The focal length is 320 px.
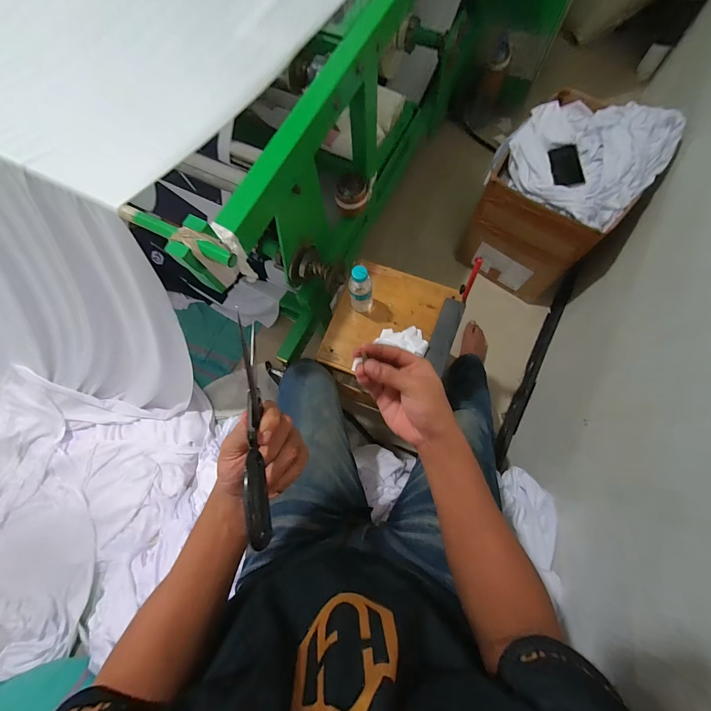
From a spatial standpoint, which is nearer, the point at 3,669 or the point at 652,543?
the point at 652,543

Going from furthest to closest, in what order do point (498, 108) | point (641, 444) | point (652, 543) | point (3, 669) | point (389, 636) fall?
point (498, 108), point (3, 669), point (641, 444), point (652, 543), point (389, 636)

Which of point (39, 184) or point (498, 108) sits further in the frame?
point (498, 108)

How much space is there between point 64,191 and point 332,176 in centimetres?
55.5

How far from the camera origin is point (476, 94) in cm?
144.1

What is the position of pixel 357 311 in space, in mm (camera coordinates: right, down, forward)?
(6, -104, 769)

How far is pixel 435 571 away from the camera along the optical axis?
47.1 cm

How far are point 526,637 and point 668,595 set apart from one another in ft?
0.80

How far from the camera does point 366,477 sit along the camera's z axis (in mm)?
777

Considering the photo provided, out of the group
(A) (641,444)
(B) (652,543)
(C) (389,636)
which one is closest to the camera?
(C) (389,636)

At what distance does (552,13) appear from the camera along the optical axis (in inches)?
46.98

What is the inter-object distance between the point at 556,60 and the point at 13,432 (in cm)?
305.8

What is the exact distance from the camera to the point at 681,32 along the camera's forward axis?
1470 millimetres

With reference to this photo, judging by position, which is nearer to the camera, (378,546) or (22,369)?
(378,546)

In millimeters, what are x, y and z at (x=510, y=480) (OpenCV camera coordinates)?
(368, 297, 772)

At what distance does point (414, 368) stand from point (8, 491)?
5.296 ft

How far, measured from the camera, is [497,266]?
1.23 meters

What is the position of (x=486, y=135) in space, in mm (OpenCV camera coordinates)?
(623, -1043, 1538)

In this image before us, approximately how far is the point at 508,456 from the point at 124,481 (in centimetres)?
132.2

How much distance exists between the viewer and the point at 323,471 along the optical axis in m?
0.58

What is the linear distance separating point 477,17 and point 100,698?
2010 millimetres

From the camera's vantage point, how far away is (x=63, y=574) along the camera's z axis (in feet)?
3.52

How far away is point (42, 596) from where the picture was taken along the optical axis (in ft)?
3.50
